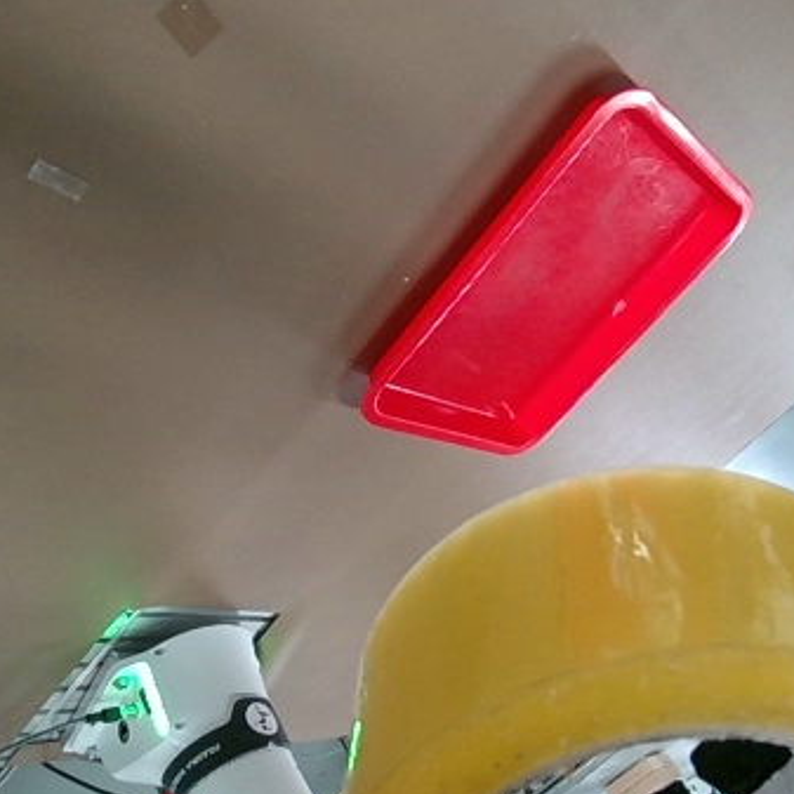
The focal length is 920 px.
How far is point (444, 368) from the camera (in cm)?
82.1
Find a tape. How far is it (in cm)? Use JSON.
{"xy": [601, 613], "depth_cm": 12.3}
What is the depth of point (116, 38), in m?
0.461
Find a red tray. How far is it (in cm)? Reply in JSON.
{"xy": [627, 206], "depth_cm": 77.5}
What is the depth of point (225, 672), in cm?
92.6
